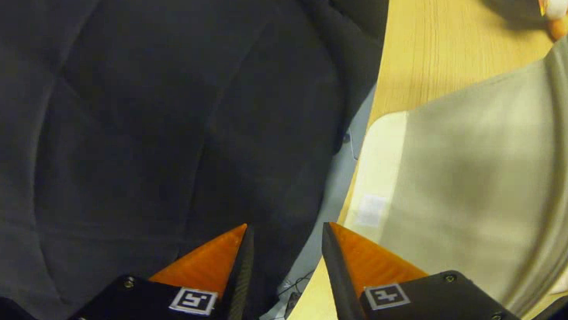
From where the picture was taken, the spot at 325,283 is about 30 centimeters away.
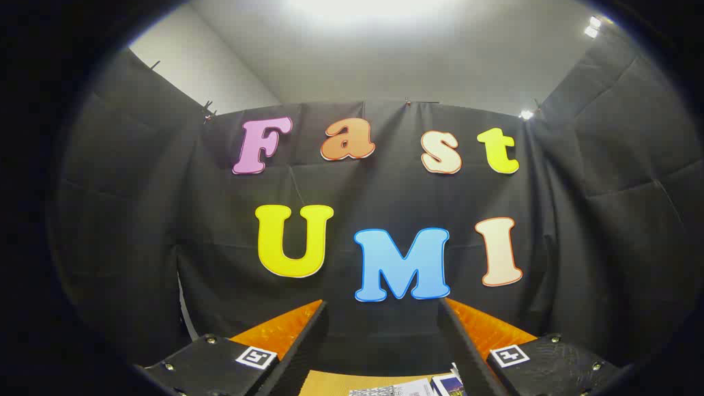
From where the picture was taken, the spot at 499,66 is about 140 centimeters away.
